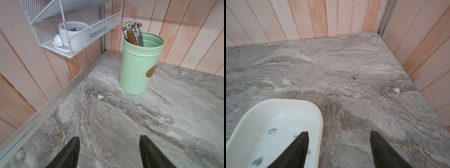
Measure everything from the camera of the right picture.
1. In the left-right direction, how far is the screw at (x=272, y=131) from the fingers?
left by 17.1 cm
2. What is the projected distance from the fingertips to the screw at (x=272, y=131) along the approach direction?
9.6 cm
